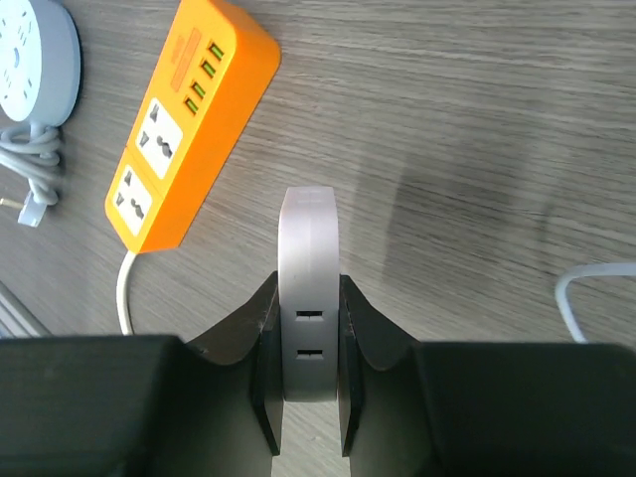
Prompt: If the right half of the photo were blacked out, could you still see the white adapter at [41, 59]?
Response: yes

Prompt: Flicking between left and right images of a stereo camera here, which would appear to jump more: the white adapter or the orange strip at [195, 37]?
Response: the orange strip

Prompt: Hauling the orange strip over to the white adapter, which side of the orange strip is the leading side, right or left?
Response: left

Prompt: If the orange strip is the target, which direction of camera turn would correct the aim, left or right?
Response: left

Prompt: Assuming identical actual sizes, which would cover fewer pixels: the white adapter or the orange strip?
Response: the white adapter

